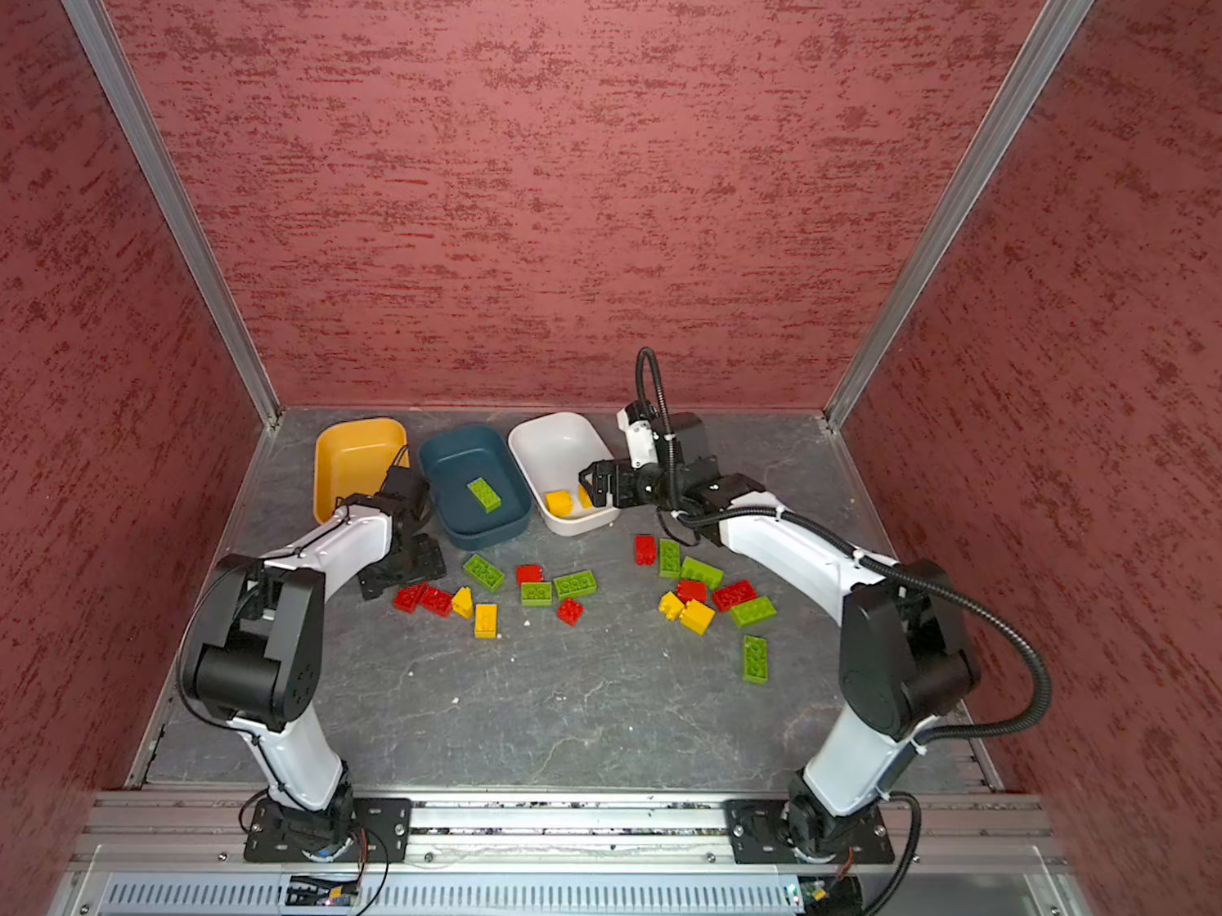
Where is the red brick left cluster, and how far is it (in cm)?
(437, 603), 94.6 cm
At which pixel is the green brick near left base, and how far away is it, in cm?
(490, 501), 107.3 cm
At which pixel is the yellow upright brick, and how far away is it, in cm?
(486, 616), 94.0 cm
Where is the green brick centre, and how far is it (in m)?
(582, 583), 0.965 m
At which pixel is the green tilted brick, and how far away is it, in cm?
(477, 566), 98.5 cm
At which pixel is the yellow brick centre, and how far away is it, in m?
(559, 503), 1.056 m
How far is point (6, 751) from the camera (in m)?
0.641
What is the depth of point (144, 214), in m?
0.867
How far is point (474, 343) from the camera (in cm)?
113.5
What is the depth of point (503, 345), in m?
1.140
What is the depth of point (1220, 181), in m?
0.580
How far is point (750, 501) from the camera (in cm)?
64.5
